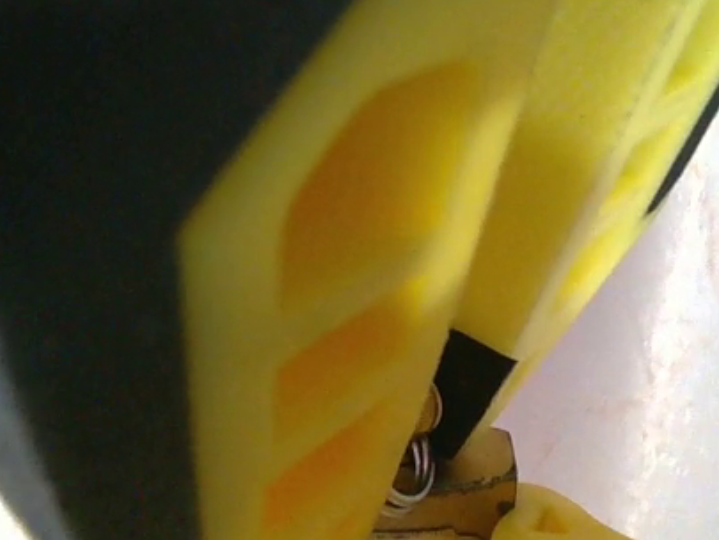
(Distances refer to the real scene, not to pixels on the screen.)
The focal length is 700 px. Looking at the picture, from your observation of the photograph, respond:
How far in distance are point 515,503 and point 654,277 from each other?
97mm

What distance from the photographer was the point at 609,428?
16.6cm

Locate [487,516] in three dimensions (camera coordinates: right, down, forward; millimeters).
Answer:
(14, 28, 78)

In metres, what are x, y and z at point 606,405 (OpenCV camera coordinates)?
(0.060, 0.033, 0.168)

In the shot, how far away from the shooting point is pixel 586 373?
0.173m

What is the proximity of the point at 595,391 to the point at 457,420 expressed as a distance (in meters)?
0.106

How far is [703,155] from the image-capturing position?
152mm

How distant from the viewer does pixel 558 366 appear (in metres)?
0.180

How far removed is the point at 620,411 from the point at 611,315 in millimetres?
23

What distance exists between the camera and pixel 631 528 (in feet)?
0.524

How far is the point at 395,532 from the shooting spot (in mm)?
76

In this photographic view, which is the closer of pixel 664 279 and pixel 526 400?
pixel 664 279

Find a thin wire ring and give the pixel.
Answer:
[418, 469]

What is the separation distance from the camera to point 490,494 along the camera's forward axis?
0.078 metres

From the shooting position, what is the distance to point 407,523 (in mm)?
77

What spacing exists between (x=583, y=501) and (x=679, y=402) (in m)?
0.037

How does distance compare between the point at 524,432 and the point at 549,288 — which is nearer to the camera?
the point at 549,288

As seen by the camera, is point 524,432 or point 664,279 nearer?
point 664,279
